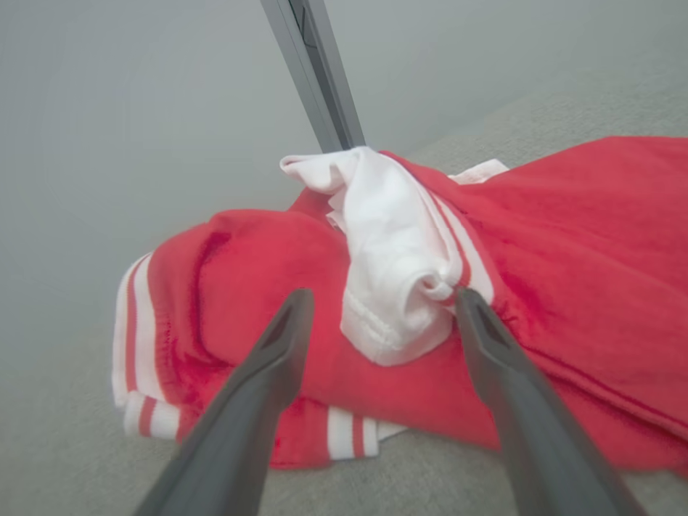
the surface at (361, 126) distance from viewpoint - 53 centimetres
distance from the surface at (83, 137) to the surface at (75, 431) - 37 centimetres
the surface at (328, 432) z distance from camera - 12 centimetres
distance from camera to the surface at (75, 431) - 17 centimetres
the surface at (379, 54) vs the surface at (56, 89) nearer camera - the surface at (56, 89)
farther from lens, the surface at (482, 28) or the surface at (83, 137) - the surface at (482, 28)
